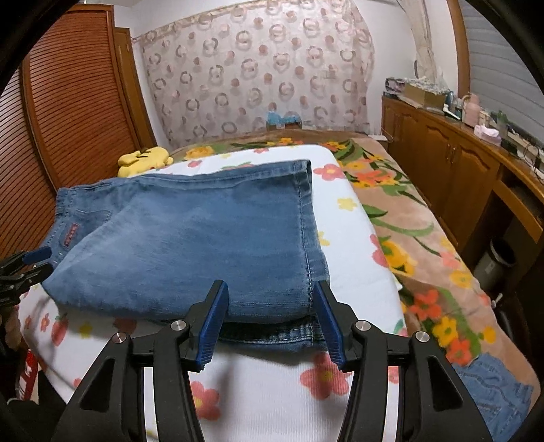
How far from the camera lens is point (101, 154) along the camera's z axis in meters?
0.911

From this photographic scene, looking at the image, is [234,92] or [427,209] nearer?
[427,209]

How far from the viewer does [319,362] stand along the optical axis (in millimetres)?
121

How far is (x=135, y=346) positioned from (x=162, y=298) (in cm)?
7.2

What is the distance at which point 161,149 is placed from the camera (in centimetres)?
123.7

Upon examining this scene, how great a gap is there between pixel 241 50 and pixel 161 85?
0.894 meters

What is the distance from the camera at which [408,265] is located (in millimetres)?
465

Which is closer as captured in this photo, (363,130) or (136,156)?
(136,156)

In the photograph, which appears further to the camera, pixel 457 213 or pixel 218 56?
pixel 218 56

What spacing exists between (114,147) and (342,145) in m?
1.374

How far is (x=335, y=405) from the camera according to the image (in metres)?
0.097

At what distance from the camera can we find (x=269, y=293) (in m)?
0.133

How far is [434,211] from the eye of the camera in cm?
118.5

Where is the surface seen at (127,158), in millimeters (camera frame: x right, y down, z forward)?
(-816, -435, 1018)

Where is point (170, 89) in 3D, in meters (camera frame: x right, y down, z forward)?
(-1.012, -1.479, 1.721)

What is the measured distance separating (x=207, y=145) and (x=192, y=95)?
0.888 m

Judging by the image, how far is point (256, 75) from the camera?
1.658 metres
